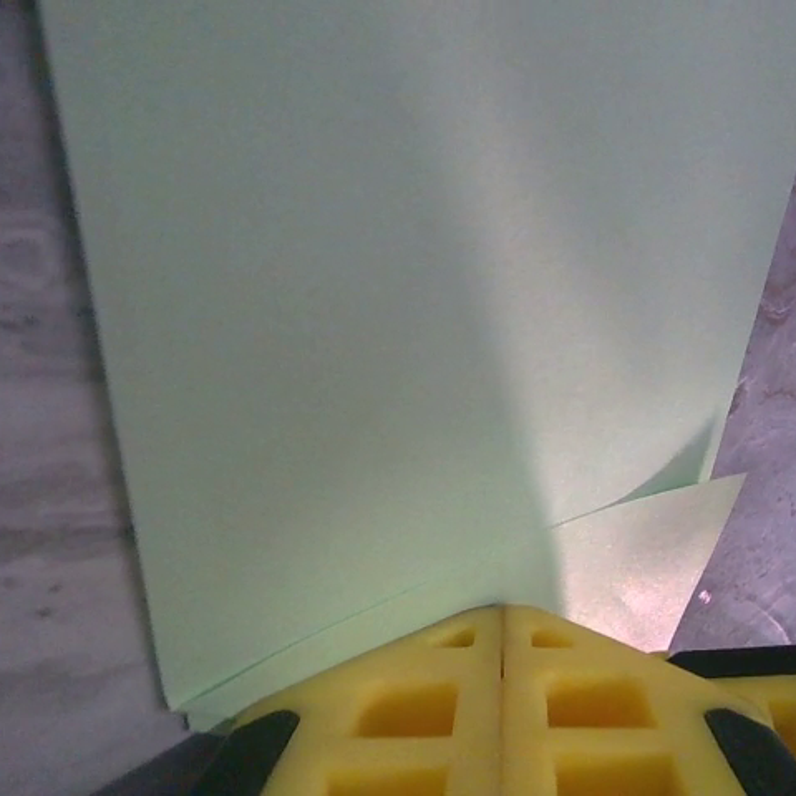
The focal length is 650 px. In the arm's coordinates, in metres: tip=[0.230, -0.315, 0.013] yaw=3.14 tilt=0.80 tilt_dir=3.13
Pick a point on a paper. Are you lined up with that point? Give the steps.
Paper: pixel (430, 257)
Spot straight below the gripper: (489, 638)
Error right in the picture ≈ -0.009 m
Error up in the picture ≈ 0.057 m
Picture right, in the arm's axes = (cos(yaw), sin(yaw)) = (cos(3.14), sin(3.14)) = (-1.000, 0.002)
Picture up, in the arm's axes = (-sin(yaw), cos(yaw)) = (-0.002, -1.000)
Move = error right · picture right + error up · picture up = -0.009 · (-1.000, 0.002) + 0.057 · (-0.002, -1.000) = (0.009, -0.057) m
New position = tip + move = (0.230, -0.315) + (0.009, -0.057) = (0.239, -0.372) m
Length of the move = √(0.009² + (-0.057)²) = 0.058 m
Lined up (within 0.02 m)? 0.058 ≥ 0.02, so no
